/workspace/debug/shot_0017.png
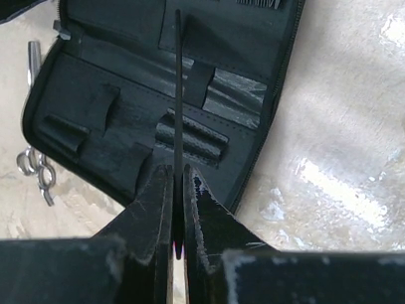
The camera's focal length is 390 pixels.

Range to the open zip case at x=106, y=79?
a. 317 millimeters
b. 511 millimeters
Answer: a
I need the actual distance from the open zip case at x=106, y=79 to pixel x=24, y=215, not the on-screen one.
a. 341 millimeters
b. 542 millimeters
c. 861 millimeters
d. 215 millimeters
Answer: d
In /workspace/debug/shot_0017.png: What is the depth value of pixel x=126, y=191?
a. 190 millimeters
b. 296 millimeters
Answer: b
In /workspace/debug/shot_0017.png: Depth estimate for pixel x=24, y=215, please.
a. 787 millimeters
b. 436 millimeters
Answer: b
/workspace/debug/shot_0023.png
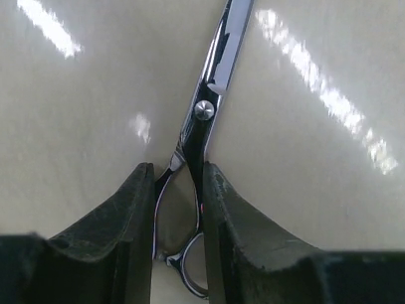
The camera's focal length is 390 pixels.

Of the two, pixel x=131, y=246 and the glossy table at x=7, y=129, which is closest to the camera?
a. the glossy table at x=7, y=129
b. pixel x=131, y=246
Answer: b
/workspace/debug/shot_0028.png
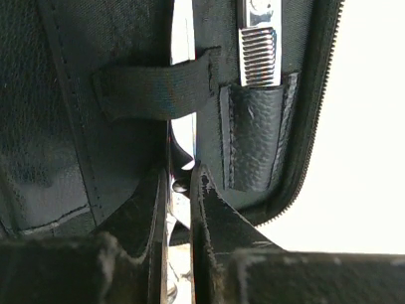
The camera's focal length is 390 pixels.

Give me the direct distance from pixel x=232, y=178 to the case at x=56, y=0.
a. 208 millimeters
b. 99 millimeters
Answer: b
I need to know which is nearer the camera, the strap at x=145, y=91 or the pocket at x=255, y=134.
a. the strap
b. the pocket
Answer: a
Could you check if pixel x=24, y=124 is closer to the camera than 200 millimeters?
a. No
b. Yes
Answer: b
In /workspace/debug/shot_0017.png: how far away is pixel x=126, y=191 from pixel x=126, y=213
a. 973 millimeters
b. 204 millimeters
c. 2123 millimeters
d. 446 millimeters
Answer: b
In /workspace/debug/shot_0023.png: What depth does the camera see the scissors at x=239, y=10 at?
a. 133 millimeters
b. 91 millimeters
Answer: a
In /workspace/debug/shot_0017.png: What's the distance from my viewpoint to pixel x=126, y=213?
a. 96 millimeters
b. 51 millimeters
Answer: a
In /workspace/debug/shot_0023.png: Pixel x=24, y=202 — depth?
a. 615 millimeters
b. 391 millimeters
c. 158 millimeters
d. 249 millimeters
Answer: c
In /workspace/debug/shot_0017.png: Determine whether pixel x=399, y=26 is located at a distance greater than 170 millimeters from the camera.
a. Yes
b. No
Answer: a
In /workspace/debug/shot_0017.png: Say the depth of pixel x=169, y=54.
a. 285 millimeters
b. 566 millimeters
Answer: a
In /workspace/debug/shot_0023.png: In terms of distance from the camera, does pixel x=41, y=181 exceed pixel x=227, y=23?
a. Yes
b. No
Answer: a
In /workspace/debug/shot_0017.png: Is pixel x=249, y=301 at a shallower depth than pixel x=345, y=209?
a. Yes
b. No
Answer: a
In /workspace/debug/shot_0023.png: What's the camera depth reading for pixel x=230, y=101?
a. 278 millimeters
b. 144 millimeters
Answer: b
